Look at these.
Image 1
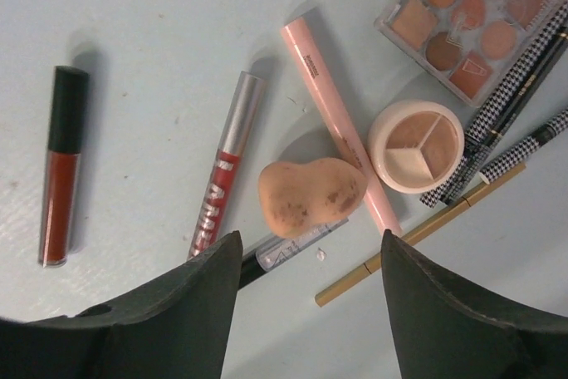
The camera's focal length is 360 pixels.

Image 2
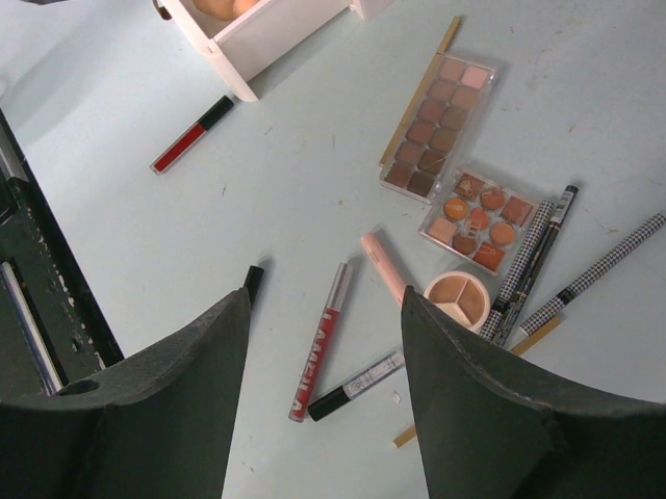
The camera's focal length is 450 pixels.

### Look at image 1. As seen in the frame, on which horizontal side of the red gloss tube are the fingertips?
Right.

